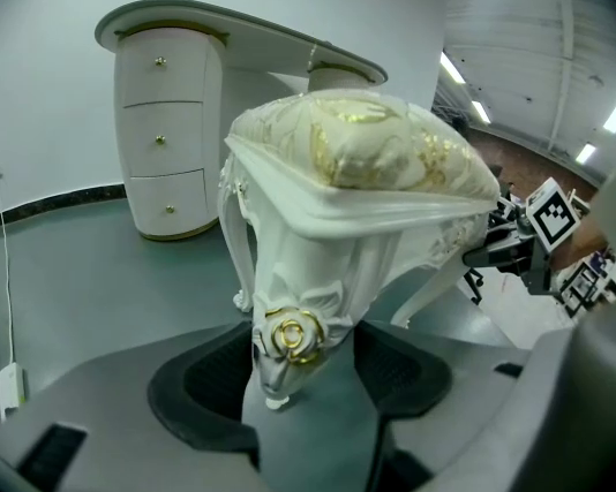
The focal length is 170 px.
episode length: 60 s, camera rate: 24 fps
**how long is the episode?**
60 seconds

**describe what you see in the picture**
a gripper's jaws are around the carved leg of a white padded stool with gold details, with a white desk with drawers behind it and another gripper with black and white markers on the right.

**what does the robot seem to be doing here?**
it seems to be gripping or moving an ornate white stool by its leg.

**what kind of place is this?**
it's an indoor room with a grey-green floor, pale walls and ceiling lights.

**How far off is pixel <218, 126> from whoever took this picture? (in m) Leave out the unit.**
0.532

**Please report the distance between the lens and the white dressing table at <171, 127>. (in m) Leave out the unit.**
0.381

